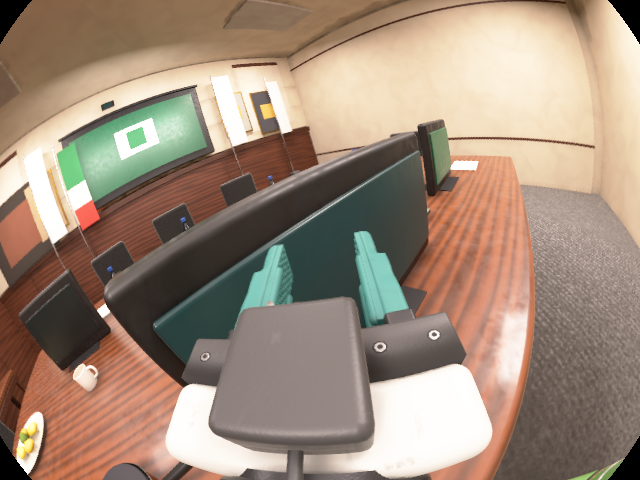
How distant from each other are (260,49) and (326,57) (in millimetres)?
1319

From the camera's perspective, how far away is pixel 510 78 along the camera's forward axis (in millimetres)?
1748

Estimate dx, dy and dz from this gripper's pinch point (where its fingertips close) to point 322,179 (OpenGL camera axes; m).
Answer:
(0.002, 0.092, -0.139)

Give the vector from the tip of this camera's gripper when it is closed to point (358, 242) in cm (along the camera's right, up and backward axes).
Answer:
(2.2, 0.9, 2.1)

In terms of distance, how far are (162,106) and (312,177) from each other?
3758 millimetres

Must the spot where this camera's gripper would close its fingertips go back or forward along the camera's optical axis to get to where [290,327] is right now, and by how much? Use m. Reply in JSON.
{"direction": "back", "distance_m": 0.109}

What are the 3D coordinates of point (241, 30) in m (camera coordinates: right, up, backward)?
(-1.216, 3.244, -2.277)

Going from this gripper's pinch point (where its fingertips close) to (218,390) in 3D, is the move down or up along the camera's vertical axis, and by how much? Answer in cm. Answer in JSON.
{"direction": "down", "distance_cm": 2.0}

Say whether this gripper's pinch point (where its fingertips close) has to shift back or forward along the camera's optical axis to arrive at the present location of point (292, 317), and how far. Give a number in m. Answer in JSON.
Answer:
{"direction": "back", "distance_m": 0.107}

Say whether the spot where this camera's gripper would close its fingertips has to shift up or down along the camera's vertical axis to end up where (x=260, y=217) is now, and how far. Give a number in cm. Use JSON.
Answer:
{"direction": "up", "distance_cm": 3.5}

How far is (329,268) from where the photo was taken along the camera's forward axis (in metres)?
0.314

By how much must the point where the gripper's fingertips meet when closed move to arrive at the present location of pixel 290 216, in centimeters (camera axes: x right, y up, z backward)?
(-3.6, 3.9, -10.9)

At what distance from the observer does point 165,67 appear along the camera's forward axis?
2328 millimetres

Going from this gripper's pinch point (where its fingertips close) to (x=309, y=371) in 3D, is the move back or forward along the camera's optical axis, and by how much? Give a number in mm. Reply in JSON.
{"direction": "back", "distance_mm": 120}

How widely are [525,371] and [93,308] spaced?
145.3cm

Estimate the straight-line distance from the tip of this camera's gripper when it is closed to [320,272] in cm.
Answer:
14.8

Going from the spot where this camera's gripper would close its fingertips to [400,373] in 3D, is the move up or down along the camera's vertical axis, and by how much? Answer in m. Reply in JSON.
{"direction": "down", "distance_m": 0.026}

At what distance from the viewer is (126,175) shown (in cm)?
228.2

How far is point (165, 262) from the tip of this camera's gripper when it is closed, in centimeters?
14.1

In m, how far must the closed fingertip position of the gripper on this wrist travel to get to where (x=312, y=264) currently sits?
0.134
